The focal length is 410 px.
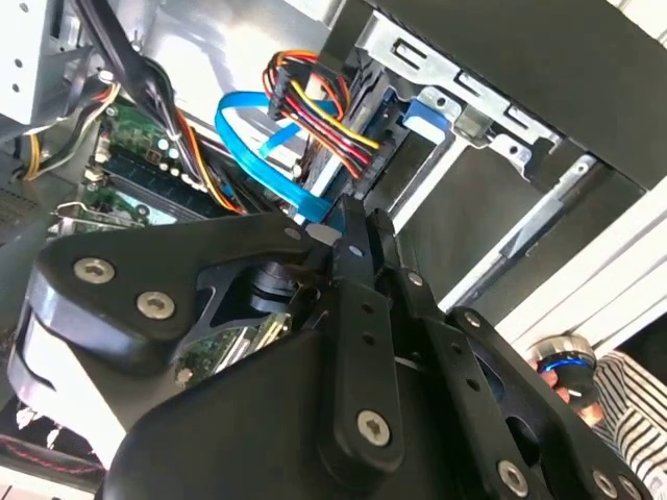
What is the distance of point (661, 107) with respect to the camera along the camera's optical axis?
13.7cm

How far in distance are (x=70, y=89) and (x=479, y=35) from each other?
0.227 m

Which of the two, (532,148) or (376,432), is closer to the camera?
(376,432)

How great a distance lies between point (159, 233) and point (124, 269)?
1.5cm

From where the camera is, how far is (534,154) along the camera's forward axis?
0.527ft

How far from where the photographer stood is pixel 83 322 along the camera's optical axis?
0.220 feet

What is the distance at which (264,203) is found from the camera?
28.2cm

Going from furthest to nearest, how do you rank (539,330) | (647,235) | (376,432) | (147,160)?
(539,330)
(647,235)
(147,160)
(376,432)

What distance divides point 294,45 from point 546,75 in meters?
0.204

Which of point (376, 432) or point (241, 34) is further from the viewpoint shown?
point (241, 34)

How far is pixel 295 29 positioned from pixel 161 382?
0.904ft

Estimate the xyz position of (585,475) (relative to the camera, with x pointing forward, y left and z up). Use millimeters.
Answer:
(80, -49, -45)

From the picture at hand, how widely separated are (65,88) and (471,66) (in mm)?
229

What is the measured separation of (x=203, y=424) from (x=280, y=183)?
0.111m

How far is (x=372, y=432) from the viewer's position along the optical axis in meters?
0.065

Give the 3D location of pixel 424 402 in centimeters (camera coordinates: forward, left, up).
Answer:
(8.6, -1.9, -3.3)

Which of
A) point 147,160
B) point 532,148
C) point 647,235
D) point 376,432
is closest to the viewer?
point 376,432

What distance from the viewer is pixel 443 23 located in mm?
126

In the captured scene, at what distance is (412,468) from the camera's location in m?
0.070

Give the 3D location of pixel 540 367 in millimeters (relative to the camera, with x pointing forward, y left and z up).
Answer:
(426, -217, -125)

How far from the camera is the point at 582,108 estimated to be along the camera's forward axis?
0.452 ft

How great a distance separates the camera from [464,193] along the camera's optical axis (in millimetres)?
274

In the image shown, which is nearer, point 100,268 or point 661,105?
point 100,268
